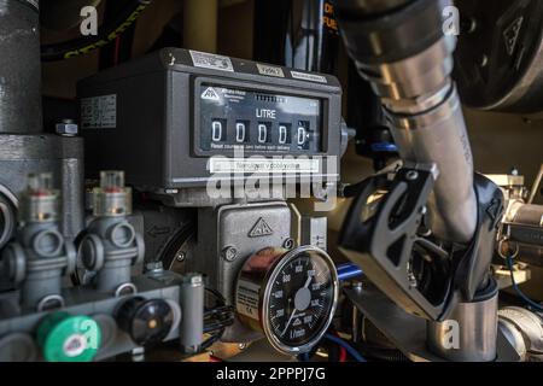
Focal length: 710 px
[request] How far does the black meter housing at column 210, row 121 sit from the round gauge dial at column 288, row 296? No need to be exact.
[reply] 0.18 metres
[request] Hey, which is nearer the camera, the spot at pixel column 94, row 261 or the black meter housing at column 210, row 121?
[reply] the spot at pixel column 94, row 261
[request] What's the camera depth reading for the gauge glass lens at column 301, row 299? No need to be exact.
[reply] 0.69 metres
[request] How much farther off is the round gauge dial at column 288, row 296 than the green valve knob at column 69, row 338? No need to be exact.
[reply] 0.17 metres
